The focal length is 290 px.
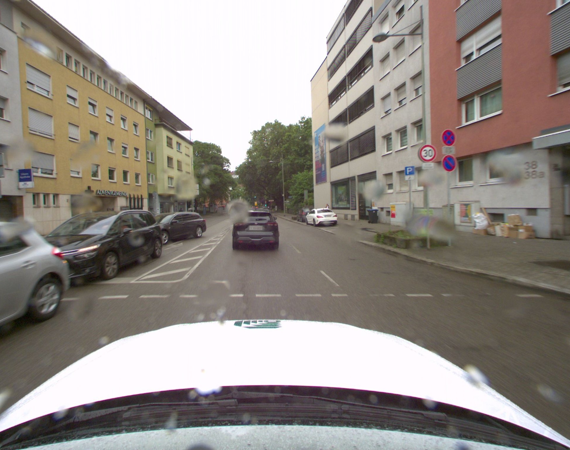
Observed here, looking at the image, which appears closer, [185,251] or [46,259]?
[46,259]

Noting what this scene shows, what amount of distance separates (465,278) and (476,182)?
8.52 metres

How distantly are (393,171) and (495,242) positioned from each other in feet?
32.3

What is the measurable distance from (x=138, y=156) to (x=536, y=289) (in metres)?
35.3

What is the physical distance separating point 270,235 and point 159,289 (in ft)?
16.2

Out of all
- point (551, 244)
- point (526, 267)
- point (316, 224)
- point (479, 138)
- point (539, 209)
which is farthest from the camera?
point (316, 224)

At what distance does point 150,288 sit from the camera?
5.94 meters

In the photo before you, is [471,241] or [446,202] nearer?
[471,241]

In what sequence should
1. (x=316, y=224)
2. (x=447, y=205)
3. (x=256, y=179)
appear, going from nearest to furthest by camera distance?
(x=447, y=205)
(x=316, y=224)
(x=256, y=179)

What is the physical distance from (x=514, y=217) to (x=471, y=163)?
3.92 metres

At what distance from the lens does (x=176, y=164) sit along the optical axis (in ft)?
135

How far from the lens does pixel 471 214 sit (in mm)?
14163

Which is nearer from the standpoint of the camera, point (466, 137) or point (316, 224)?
point (466, 137)

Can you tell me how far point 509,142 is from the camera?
1213 centimetres

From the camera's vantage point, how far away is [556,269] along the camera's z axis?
759 centimetres

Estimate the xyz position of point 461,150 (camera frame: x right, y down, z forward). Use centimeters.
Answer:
(820, -353, 1440)

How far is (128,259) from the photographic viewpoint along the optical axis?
717 cm

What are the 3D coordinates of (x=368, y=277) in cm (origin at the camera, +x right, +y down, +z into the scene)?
(204, 129, 754)

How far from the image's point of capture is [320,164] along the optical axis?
3584cm

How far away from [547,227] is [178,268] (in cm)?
1303

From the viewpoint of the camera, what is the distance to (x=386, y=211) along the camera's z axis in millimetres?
21813

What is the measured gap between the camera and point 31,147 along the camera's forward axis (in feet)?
57.3

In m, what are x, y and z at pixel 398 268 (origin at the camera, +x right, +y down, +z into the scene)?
(3.16, 1.19, 8.63)
